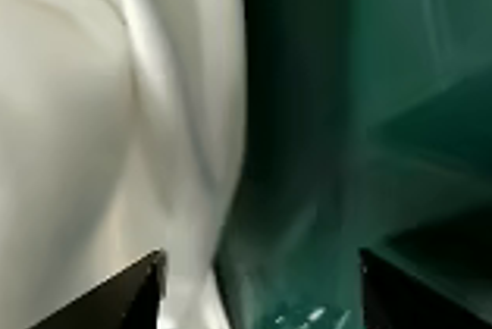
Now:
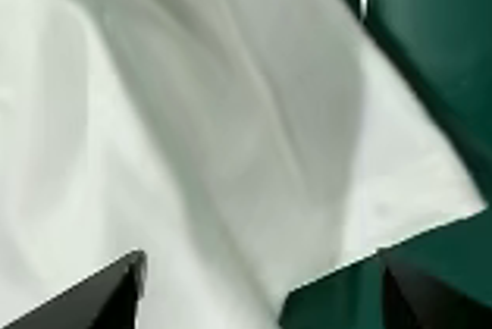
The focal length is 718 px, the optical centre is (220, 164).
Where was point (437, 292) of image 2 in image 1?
on the gripper
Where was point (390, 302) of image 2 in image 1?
on the gripper
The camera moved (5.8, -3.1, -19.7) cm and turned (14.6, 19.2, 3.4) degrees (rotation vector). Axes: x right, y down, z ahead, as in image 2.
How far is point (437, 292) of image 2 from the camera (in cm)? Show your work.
In image 1: it moves with the camera, so can't triangulate
Depth by eye ≈ 13.8 cm
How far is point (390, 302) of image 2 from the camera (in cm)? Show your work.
In image 1: it moves with the camera, so can't triangulate
Depth by eye ≈ 15.5 cm
